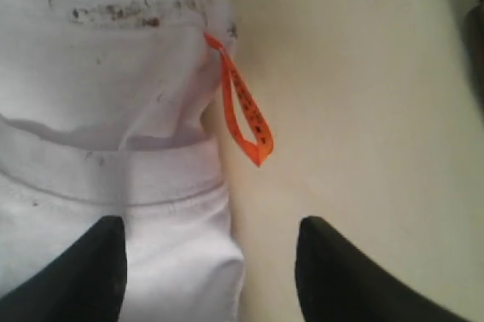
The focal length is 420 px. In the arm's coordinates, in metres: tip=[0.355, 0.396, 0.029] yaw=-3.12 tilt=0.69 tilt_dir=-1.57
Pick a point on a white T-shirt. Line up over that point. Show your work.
White T-shirt: at (38, 26)
Where the gripper would land: (208, 256)
Error right in the image ≈ -0.078 m
Error up in the image ≈ 0.099 m
Image right, in the arm's axes = (cos(yaw), sin(yaw)) = (cos(-3.12), sin(-3.12)) = (-1.000, -0.022)
Image up, in the arm's axes = (-sin(yaw), cos(yaw)) = (0.022, -1.000)
Move = error right * image right + error up * image up = -0.078 * (-1.000, -0.022) + 0.099 * (0.022, -1.000) = (0.080, -0.097) m
Target = tip + move = (0.355, 0.396) + (0.080, -0.097) = (0.435, 0.299) m
Length of the move = sqrt(0.080^2 + (-0.097)^2) = 0.126 m
Already lined up (within 0.02 m)? 0.126 >= 0.02, so no
